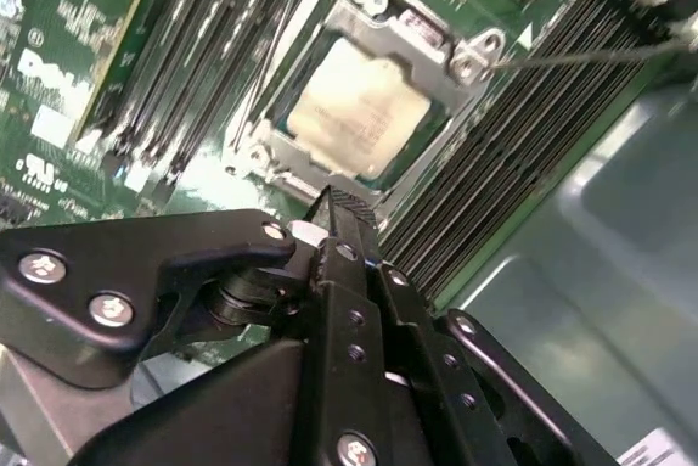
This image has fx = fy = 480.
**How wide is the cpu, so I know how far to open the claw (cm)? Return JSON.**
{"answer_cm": 4.5}

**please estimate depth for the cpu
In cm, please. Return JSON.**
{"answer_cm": 18.1}

